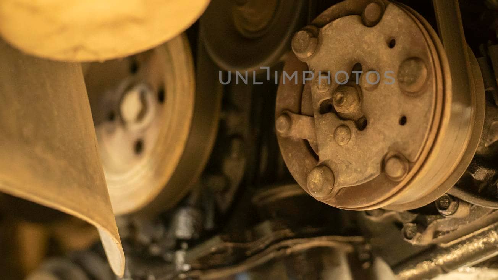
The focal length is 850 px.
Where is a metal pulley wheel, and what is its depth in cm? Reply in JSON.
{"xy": [373, 109], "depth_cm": 43.8}
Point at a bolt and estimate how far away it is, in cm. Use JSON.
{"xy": [137, 106], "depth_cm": 59.7}
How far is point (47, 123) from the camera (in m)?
0.409
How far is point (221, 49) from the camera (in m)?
0.562
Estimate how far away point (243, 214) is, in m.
0.577
